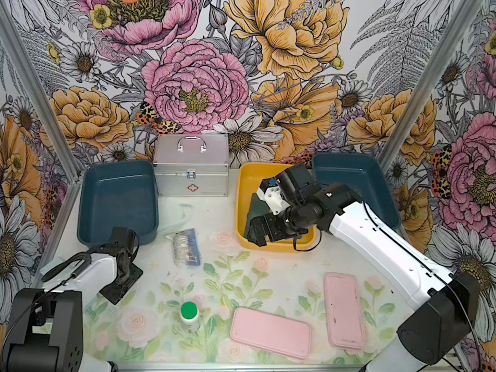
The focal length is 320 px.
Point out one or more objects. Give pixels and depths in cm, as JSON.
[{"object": "small clear packet", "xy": [186, 251], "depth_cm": 98.4}, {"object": "green cap white bottle", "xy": [189, 313], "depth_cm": 79.1}]
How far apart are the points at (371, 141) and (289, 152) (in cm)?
29.7
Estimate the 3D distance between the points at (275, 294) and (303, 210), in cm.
41.7
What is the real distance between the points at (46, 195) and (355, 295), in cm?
102.1
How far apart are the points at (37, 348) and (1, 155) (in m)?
0.612
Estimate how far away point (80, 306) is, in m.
0.478
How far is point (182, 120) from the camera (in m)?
1.106
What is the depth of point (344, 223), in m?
0.534
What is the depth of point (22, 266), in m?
0.947
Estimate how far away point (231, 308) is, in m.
0.898
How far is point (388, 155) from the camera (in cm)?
119.6
